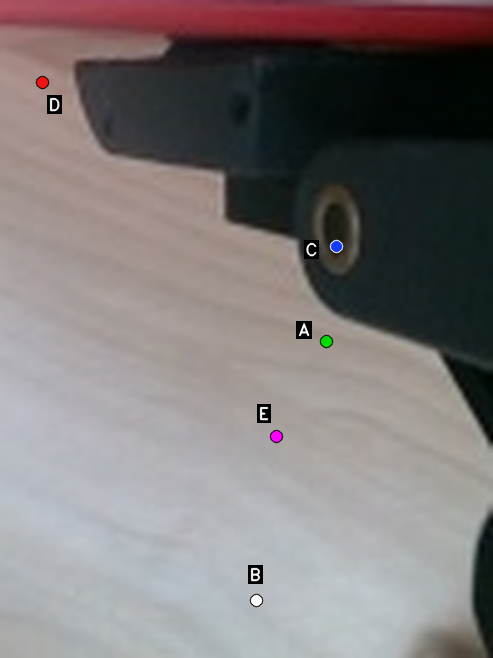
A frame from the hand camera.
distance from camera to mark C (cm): 7.4
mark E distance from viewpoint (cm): 30.2
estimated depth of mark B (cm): 30.3
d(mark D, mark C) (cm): 24.8
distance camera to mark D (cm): 30.5
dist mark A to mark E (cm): 2.8
